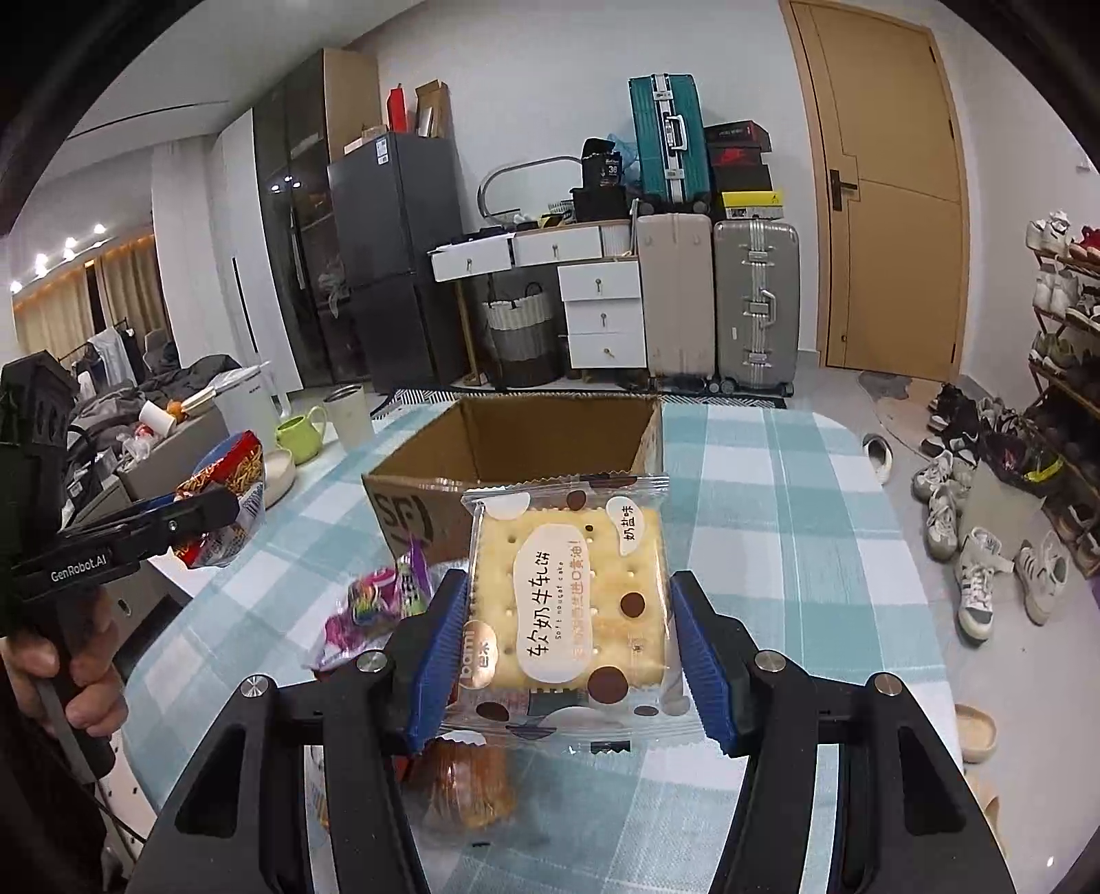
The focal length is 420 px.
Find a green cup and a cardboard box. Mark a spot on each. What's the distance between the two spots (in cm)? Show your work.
Green cup: pixel (300, 432), depth ≈ 90.6 cm
Cardboard box: pixel (509, 439), depth ≈ 47.3 cm
Gap across the image ≈ 61.9 cm
Depth gap = 90.6 − 47.3 = 43.3 cm
Straight-line distance = √(gap across the image² + depth gap²) = √(61.9² + 43.3²) = 75.5 cm
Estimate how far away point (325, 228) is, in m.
2.518
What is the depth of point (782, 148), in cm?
194.3
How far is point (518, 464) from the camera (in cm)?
48.7
